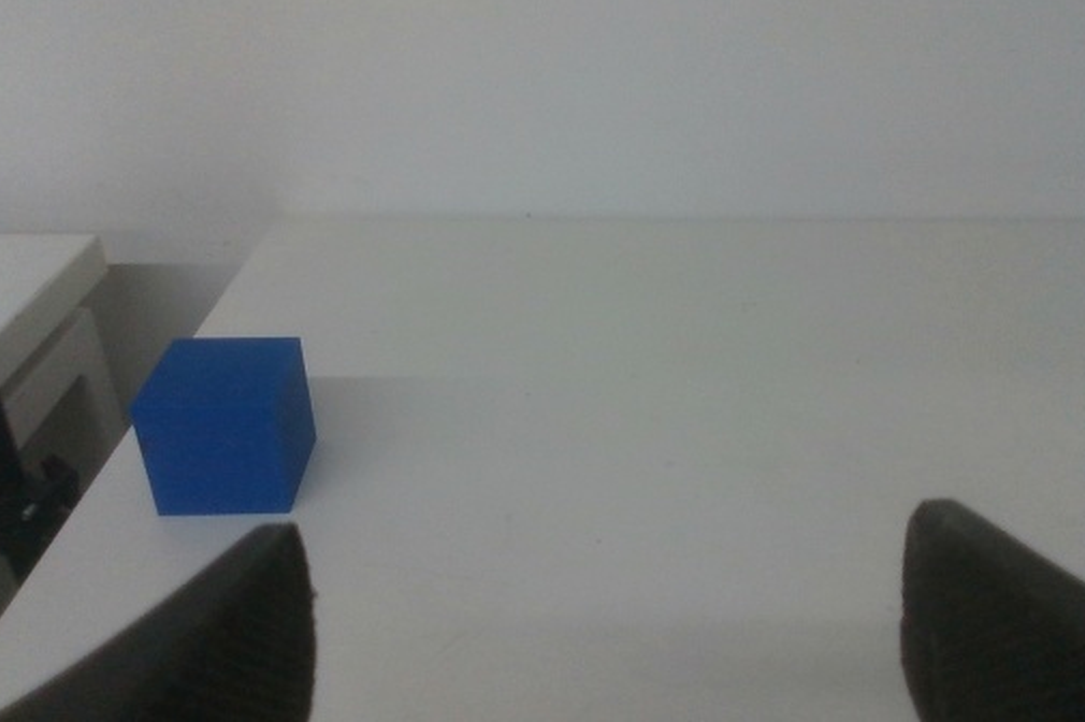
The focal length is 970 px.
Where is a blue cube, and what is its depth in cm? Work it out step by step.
Pixel: (224, 400)
Edges: (221, 340), (225, 512)
Size in pixels = √((225 − 221)² + (512 − 340)²) = 172 px
Real size ≈ 6.9 cm
Distance = focal length × real size / size in pixels = 970 × 6.9 / 172 = 38.9 cm
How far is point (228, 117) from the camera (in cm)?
61.5
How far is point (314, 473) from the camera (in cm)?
41.2
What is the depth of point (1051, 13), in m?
0.57
